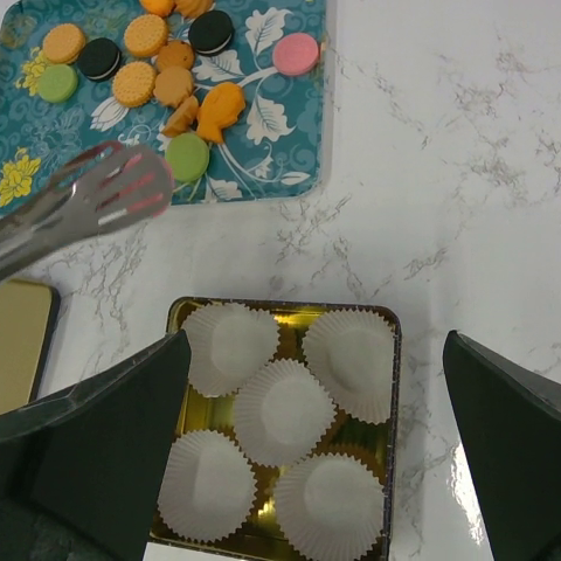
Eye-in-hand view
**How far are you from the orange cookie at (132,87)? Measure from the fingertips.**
Estimated at 16.1 in.

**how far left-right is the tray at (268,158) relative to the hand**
Estimate: 1.7 in left.

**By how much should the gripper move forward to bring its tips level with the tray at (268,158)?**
Looks like 10.7 in.

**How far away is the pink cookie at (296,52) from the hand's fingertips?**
The fingertips are 14.3 in from the pink cookie at (296,52).

